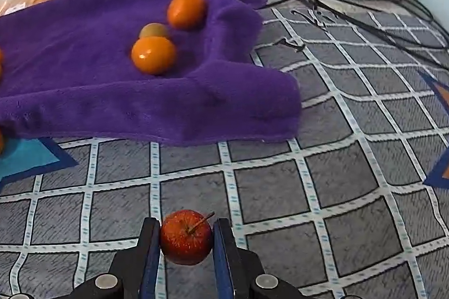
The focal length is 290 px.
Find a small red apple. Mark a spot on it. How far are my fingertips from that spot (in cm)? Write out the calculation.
Where the fingertips would meet: pixel (188, 233), depth: about 12.9 cm
Small red apple: pixel (185, 236), depth: about 10.8 cm
Forward = object depth - fingertip depth = 10.8 - 12.9 = -2.1 cm
Right of the fingertips: about -0.1 cm
Down from the fingertips: about -0.5 cm
Distance = sqrt(forward^2 + right^2 + down^2) = sqrt((-2.1)^2 + (-0.1)^2 + (-0.5)^2) = 2.2 cm
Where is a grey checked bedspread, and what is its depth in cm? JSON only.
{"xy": [298, 210], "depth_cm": 14.1}
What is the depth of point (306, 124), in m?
0.17
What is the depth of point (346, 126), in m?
0.16
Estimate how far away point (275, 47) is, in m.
0.22
